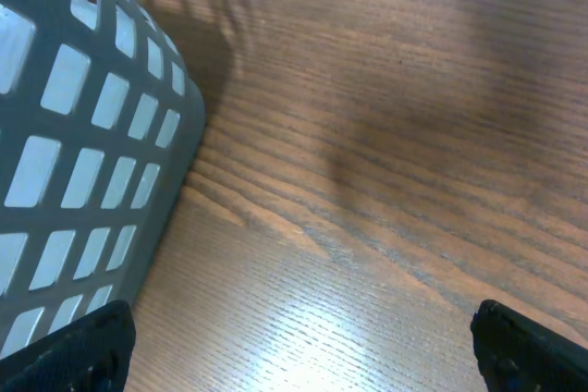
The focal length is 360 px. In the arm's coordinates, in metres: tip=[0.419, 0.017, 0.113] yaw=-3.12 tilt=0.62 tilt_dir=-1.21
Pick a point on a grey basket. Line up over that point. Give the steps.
Grey basket: pixel (77, 112)
Spot straight below the gripper: (342, 277)
Offset right in the picture ≈ -0.081 m
Offset up in the picture ≈ 0.066 m
Picture right, in the arm's axes = (cos(yaw), sin(yaw)) = (cos(-3.12), sin(-3.12)) = (-1.000, -0.022)
Picture up, in the arm's axes = (-sin(yaw), cos(yaw)) = (0.022, -1.000)
Move = offset right × picture right + offset up × picture up = -0.081 × (-1.000, -0.022) + 0.066 × (0.022, -1.000) = (0.082, -0.064) m
New position = tip + move = (0.419, 0.017) + (0.082, -0.064) = (0.501, -0.047) m
Length of the move = √(0.082² + (-0.064)²) = 0.104 m
Lined up already (within 0.02 m)? 0.104 ≥ 0.02, so no
